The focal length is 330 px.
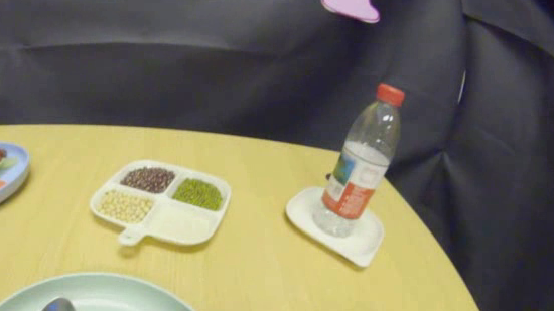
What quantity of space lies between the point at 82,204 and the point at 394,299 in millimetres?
420

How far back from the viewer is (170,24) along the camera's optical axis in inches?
26.36

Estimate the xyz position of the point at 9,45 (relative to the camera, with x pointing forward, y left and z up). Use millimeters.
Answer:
(533, 556, 355)

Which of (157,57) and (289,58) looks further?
(289,58)

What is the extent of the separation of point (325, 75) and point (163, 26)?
1.366 ft

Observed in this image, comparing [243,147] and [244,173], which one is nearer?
[244,173]

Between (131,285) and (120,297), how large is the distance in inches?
0.66

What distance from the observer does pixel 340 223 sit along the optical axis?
427 millimetres

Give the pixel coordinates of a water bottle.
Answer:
[359, 163]

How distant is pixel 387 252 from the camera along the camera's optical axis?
43.9 centimetres

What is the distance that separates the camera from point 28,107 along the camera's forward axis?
2.017 feet

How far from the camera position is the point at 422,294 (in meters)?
0.373

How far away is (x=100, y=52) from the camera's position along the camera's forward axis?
25.13 inches

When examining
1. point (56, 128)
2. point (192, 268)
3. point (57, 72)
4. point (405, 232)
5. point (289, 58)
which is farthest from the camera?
point (289, 58)

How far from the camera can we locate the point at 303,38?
2.551 ft

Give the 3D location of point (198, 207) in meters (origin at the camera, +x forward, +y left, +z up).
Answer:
(0.383, 0.095, -0.073)

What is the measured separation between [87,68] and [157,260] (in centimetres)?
58.4

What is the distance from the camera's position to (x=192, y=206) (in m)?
0.382
